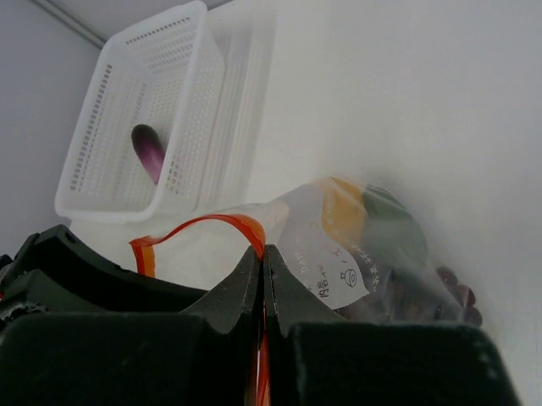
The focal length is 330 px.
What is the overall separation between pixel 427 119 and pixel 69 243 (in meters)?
0.369

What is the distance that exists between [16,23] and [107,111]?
29.2 cm

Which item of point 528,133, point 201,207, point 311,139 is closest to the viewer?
point 528,133

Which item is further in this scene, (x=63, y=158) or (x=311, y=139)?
(x=63, y=158)

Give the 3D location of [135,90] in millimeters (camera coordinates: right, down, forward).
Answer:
(-272, -231, 660)

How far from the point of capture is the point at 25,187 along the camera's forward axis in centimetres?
69.3

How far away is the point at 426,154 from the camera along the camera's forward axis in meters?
0.366

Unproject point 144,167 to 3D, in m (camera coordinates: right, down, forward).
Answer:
(-0.213, -0.064, 0.558)

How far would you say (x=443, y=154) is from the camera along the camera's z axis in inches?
14.04

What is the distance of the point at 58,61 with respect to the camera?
2.427ft

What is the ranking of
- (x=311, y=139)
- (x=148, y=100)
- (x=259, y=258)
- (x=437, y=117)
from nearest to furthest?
1. (x=259, y=258)
2. (x=437, y=117)
3. (x=311, y=139)
4. (x=148, y=100)

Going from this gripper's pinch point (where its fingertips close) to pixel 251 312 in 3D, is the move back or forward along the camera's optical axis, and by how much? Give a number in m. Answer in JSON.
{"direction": "back", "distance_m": 0.072}

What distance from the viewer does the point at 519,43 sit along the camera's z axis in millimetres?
348

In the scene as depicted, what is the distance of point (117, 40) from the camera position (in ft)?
1.971

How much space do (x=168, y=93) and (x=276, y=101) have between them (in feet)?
0.859

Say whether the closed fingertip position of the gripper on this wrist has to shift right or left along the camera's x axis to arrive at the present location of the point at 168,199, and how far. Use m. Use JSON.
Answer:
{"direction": "left", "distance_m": 0.134}

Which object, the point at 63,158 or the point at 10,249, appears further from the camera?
the point at 63,158

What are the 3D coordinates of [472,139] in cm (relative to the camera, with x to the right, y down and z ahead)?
(21.2, -7.0, 34.5)

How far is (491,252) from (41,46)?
903 millimetres

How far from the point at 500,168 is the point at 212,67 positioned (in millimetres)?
418

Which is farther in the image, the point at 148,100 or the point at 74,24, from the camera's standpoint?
the point at 74,24

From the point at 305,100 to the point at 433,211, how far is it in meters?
0.236

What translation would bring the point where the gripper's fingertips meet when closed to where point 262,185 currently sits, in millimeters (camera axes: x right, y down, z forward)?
(-8, -49, 322)

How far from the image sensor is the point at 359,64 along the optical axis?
44.3 cm

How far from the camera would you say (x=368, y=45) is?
1.459 feet

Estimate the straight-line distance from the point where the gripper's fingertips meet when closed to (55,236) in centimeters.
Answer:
10.5

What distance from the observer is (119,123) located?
64.1 cm
